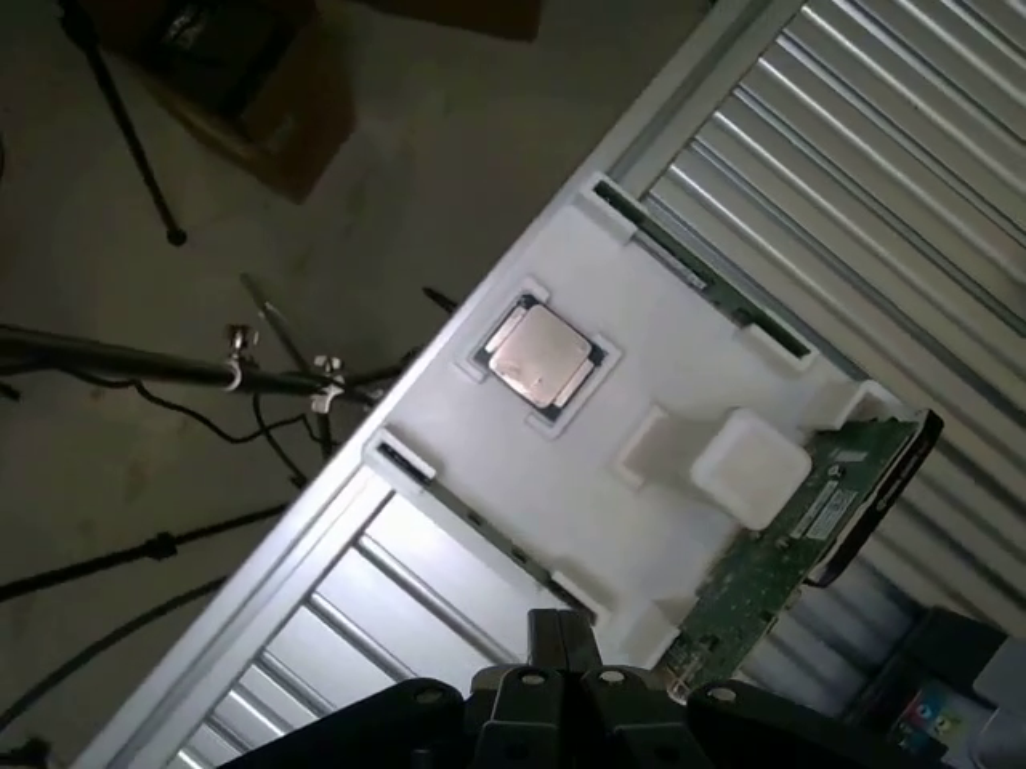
Q: How wide is the square silver processor chip, so I know how far to open the claw? Tell me briefly.
A: Best guess: 2.0 inches.
Q: how far away is the square silver processor chip from the camera in this shot
Answer in a sentence.
A: Its depth is about 12.5 inches.
Q: how far away is the green expansion card at (x=863, y=463) from the white parts holder at (x=731, y=460)
Tell me briefly.
A: Roughly 4.8 inches in a straight line.
Q: What's farther from the viewpoint: the white parts holder at (x=731, y=460) or the green expansion card at (x=863, y=463)? Answer in a sentence.
A: I'd go with the green expansion card.
